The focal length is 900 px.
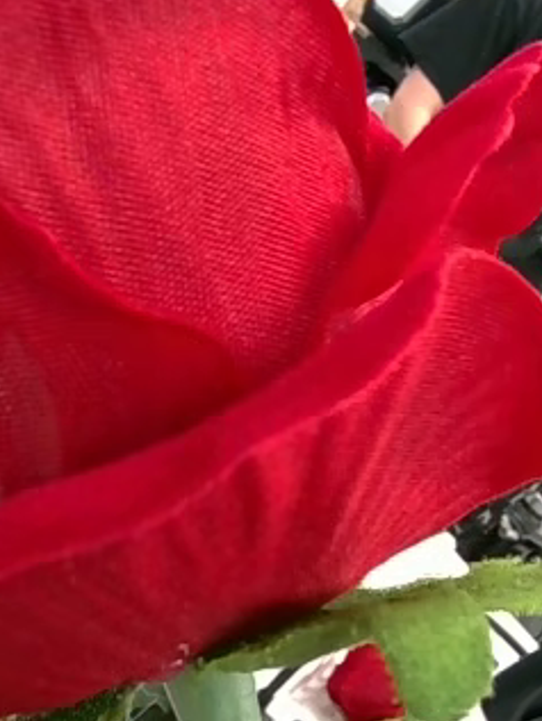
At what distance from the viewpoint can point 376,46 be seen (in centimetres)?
223.8

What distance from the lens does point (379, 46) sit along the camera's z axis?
2.23 metres

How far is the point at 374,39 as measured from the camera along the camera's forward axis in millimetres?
2233

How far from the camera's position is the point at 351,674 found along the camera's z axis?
65.2 cm
